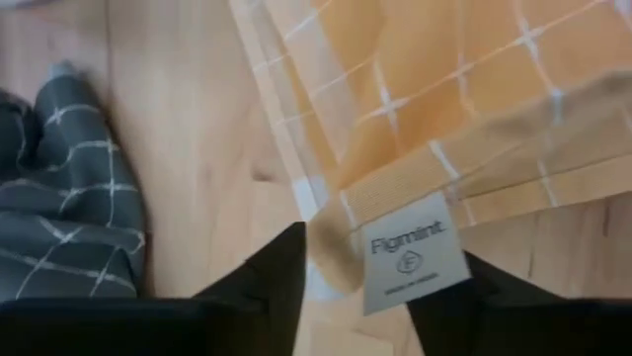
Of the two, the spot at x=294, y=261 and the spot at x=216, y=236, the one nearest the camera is the spot at x=294, y=261.
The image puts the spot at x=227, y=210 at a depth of 19.4 centimetres.
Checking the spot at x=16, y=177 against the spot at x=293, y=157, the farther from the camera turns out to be the spot at x=16, y=177.
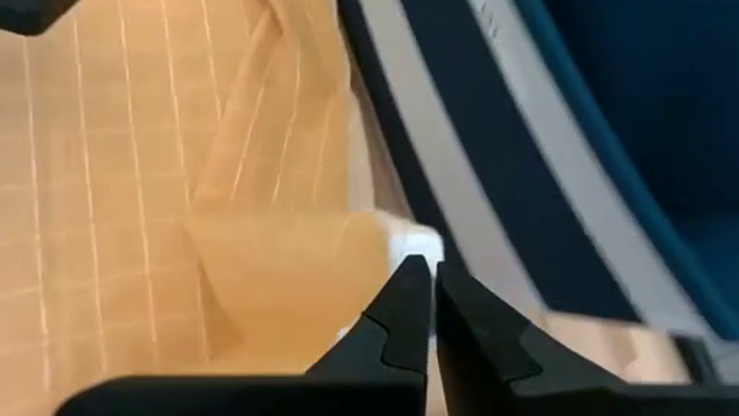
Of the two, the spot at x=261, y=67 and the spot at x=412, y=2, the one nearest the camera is the spot at x=412, y=2.
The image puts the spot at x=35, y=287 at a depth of 29.8 centimetres.
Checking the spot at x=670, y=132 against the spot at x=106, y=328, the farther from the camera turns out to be the spot at x=670, y=132.
